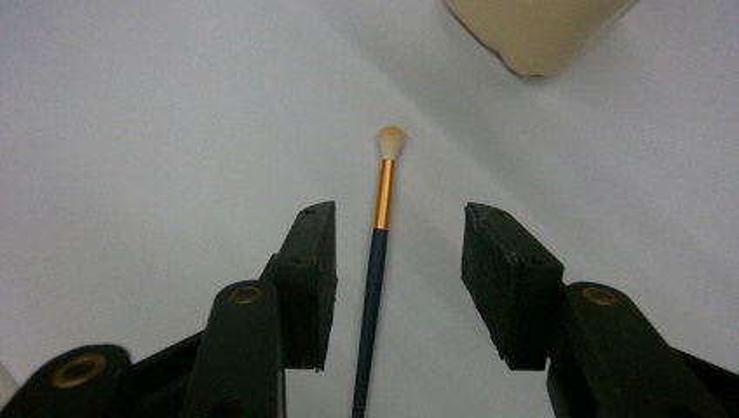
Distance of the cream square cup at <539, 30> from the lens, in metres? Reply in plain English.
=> The distance between the lens and the cream square cup at <539, 30> is 0.161 metres.
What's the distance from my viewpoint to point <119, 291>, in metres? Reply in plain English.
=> Point <119, 291> appears at a camera distance of 0.184 metres.
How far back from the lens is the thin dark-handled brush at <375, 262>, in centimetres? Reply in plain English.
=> Measured from the camera, the thin dark-handled brush at <375, 262> is 18.1 centimetres away.
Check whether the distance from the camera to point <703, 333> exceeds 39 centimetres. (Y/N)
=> N
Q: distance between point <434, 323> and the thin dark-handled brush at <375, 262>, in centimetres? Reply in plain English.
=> As the crow flies, point <434, 323> to the thin dark-handled brush at <375, 262> is 4.1 centimetres.
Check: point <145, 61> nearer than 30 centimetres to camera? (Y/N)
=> Y
